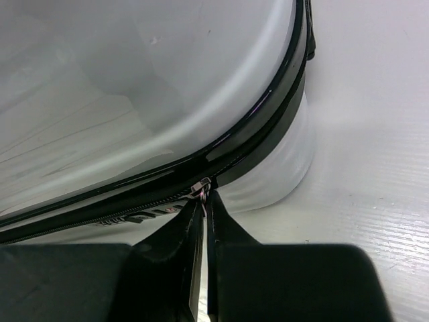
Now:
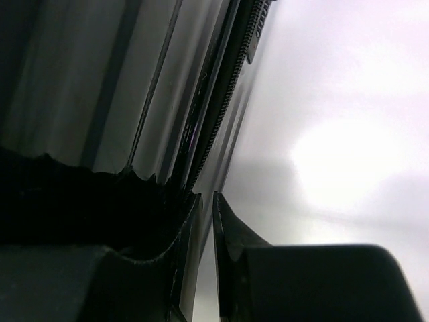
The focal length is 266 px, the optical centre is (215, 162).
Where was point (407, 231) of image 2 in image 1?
out of view
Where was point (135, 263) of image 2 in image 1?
on the gripper
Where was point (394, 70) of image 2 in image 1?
out of view
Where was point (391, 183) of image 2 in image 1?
out of view
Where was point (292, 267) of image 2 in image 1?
on the gripper
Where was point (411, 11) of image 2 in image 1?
out of view
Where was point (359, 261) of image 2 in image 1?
on the gripper
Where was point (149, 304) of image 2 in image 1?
on the gripper
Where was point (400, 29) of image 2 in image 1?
out of view
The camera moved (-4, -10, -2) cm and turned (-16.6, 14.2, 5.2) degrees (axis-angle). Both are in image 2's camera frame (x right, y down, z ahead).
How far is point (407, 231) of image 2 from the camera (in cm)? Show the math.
Same point in image 1: out of view, so can't triangulate
Estimated depth: about 21.2 cm
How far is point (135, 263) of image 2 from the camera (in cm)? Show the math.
Same point in image 1: it moves with the camera, so can't triangulate
Estimated depth: about 4.2 cm
